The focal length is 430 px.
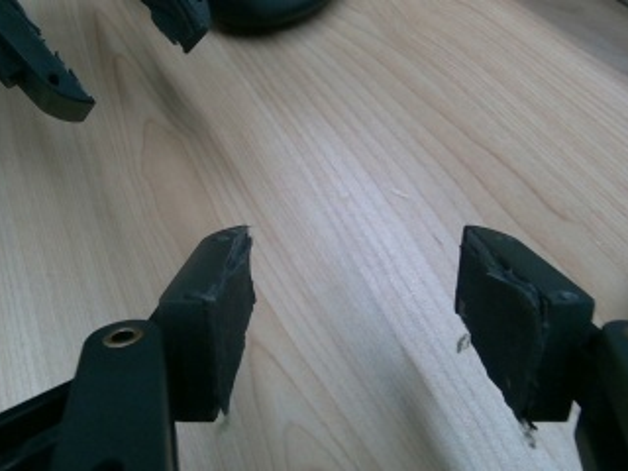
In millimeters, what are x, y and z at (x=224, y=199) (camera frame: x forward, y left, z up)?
(187, 39, 16)

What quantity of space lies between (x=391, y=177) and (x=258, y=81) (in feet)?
0.297

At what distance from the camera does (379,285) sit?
0.527ft

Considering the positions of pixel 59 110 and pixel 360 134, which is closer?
pixel 59 110

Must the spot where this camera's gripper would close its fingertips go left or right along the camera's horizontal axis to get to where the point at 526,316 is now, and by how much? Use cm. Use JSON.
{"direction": "right", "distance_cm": 2.6}

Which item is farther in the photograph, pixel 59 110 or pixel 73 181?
pixel 73 181

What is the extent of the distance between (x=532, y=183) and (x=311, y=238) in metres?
0.094

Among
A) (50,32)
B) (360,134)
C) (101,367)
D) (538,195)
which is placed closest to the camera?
(101,367)

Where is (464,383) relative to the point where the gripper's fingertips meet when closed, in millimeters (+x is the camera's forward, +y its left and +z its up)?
(29, -40, -43)

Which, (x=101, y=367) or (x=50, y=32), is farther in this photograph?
(x=50, y=32)

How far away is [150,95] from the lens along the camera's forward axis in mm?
224

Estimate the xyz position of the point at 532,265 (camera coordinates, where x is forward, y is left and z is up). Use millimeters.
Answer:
(79, -41, -6)

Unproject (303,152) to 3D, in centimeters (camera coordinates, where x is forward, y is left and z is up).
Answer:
(19.5, 0.5, 3.8)

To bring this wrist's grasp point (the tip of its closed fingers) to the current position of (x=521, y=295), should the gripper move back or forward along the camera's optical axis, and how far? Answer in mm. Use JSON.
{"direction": "back", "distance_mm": 39}

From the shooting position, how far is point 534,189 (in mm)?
173

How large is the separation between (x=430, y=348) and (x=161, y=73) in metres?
0.195

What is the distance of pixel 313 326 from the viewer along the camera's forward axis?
156mm

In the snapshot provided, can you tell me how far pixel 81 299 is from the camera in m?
0.172

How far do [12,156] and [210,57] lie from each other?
4.40 inches

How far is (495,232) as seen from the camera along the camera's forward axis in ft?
0.308

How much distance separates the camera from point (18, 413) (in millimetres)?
64

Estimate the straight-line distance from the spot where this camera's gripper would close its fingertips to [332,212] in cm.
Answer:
6.7

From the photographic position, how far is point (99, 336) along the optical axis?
0.069 m

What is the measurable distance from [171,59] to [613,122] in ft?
0.724

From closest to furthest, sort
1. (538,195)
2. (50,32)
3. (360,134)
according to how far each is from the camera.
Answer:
(538,195) → (360,134) → (50,32)

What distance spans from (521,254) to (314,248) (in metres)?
0.096

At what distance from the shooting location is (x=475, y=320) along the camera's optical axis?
91 millimetres
